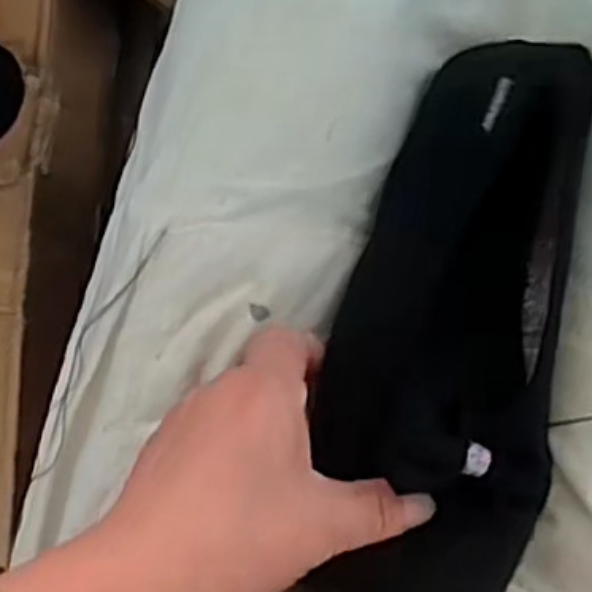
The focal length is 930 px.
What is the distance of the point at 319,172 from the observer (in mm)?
407

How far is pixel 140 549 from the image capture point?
1.000 ft

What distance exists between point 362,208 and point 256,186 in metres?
0.052

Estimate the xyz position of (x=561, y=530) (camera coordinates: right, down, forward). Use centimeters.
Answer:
(11.6, 10.2, 41.5)

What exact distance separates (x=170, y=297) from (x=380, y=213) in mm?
100

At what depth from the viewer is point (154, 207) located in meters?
0.417

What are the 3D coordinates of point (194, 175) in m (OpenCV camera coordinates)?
(-0.044, -0.053, 0.405)

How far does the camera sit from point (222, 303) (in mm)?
409

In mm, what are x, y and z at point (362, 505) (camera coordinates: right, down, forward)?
(24, 77, 349)

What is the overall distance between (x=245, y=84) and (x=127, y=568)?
20.0 cm

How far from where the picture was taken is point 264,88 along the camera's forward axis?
38.9 centimetres

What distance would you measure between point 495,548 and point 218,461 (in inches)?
4.96

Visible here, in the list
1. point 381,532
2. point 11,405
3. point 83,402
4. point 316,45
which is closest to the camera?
point 381,532

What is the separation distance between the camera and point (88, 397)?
0.433 metres

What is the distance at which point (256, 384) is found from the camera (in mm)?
347

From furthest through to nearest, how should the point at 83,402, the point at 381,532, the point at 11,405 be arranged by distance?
1. the point at 11,405
2. the point at 83,402
3. the point at 381,532

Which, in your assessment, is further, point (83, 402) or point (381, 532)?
point (83, 402)

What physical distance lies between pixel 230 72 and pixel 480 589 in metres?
0.235

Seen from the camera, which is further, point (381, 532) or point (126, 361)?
point (126, 361)

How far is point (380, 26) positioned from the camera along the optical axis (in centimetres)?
41.1

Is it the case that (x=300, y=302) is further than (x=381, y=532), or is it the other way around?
(x=300, y=302)

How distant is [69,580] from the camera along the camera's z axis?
0.985ft
